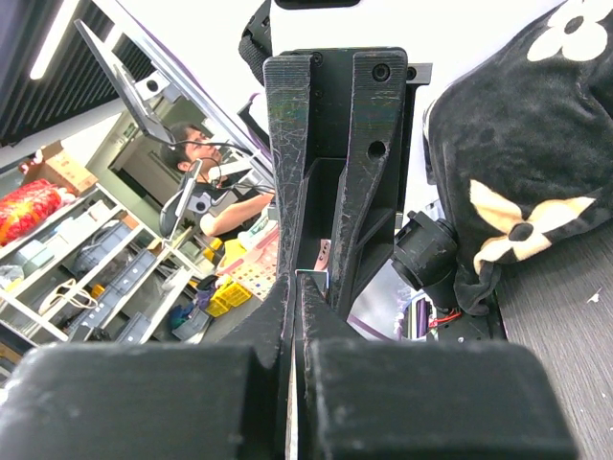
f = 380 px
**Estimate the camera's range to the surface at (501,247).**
Close to 441 millimeters.

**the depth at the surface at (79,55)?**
Approximately 3603 millimeters.

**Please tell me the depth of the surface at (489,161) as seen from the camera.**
Its depth is about 461 millimeters.

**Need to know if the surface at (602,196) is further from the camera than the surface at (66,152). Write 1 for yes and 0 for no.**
0

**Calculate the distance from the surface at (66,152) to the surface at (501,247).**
Roughly 4599 millimeters.

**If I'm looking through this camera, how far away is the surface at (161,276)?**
The surface at (161,276) sits about 4320 millimeters away.

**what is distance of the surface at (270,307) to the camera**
Around 103 millimeters.

